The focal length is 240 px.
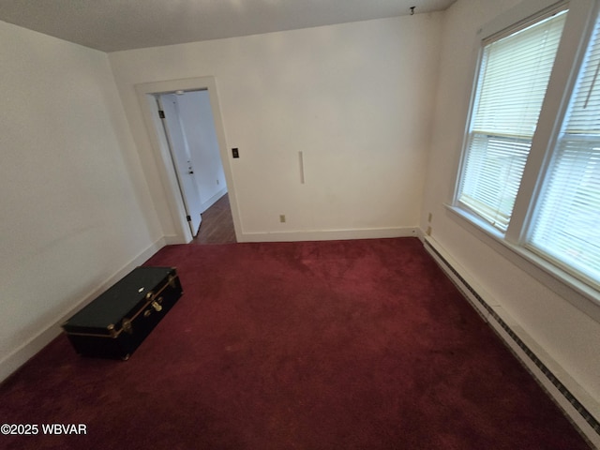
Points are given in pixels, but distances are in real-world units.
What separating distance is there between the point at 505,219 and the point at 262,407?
2.08m

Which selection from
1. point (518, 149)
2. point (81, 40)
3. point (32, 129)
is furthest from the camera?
point (81, 40)

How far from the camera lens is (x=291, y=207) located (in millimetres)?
3258

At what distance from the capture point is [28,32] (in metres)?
1.95

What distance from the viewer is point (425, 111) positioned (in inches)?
106

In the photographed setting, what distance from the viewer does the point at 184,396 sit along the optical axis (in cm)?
151

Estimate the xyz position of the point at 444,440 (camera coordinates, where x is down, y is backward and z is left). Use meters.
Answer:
(1.09, -1.21, -0.73)

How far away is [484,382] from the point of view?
1.46 metres

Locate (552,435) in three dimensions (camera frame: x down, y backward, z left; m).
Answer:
(1.05, -1.20, -1.26)

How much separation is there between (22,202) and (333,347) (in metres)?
2.65

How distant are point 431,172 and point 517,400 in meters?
2.17

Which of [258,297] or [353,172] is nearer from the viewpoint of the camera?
[258,297]

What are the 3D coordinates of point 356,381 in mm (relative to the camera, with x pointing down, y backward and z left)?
(992, -1522, -361)

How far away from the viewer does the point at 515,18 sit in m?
1.51

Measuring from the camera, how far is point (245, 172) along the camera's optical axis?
10.3 feet

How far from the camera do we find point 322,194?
10.3ft

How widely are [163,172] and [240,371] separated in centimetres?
270

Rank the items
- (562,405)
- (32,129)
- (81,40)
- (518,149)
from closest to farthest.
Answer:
(562,405) → (518,149) → (32,129) → (81,40)

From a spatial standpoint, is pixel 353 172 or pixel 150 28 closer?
pixel 150 28

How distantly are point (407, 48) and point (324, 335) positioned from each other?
293 centimetres

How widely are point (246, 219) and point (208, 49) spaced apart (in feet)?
6.64

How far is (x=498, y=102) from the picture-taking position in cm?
178

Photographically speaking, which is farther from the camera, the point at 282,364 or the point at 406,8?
the point at 406,8
